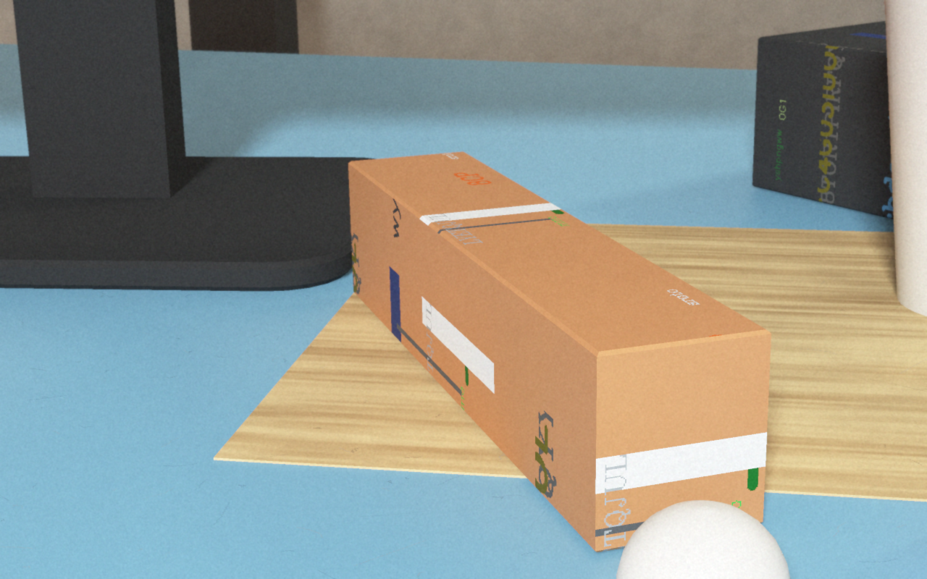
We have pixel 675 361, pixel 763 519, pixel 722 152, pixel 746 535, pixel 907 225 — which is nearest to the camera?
pixel 746 535

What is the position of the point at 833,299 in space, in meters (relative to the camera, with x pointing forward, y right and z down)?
(0.475, 0.117, 0.003)

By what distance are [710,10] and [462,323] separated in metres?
3.50

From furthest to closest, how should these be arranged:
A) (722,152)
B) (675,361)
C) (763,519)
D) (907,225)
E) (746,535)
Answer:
1. (722,152)
2. (907,225)
3. (763,519)
4. (675,361)
5. (746,535)

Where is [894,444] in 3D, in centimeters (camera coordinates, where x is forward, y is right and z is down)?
(36.3, 10.4, 3.8)

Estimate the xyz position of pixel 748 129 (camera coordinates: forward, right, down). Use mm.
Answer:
(745, 141, -79)

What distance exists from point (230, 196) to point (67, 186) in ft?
0.21

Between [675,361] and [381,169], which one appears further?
[381,169]

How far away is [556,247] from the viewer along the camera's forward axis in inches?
14.73

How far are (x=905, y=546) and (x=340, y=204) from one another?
11.90 inches

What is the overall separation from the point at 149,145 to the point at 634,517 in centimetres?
32.5

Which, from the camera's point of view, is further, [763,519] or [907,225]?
[907,225]

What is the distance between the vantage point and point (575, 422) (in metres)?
0.31

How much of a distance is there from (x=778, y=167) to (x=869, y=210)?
48mm

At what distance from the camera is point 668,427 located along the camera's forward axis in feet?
1.01

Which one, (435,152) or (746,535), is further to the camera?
(435,152)

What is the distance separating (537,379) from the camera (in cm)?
33.2

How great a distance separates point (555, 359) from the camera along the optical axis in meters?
0.32

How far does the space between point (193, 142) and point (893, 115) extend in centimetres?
38.9

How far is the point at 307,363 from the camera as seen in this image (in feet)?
1.40

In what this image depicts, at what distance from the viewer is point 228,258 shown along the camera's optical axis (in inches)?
19.61

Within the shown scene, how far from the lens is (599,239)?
38.1 cm

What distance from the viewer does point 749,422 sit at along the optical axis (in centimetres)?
31.4
